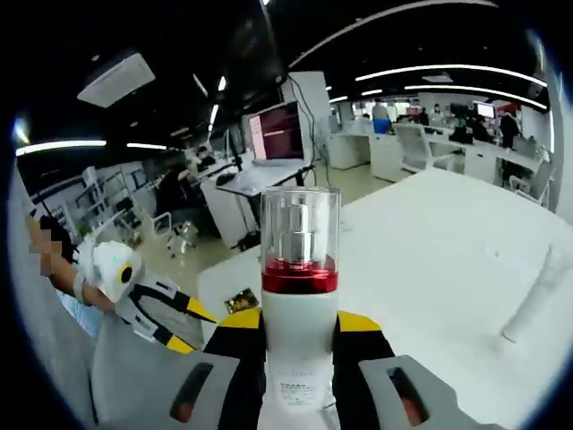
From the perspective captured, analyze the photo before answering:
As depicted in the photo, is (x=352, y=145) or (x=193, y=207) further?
(x=352, y=145)

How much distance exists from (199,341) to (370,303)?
1.035ft

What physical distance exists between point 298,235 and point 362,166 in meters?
3.97

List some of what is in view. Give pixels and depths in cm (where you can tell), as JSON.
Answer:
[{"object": "slim white upright bottle", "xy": [537, 296]}, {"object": "lit monitor", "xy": [276, 133], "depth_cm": 67.7}]

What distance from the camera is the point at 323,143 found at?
4.08 metres

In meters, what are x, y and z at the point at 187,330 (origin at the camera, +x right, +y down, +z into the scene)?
(-0.206, 0.196, 0.268)

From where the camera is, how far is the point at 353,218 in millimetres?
531

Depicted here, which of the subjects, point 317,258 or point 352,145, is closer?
point 317,258

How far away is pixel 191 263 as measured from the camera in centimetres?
184.8

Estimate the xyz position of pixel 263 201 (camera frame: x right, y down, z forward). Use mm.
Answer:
(-17, -11, 89)

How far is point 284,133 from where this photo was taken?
647 mm

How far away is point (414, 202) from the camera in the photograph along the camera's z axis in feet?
1.75

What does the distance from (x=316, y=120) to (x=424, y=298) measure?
15.466 ft

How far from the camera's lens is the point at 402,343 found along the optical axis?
0.20m

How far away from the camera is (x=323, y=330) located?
0.276 feet

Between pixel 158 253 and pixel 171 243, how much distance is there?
0.30 metres

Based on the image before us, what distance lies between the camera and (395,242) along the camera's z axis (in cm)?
39.8
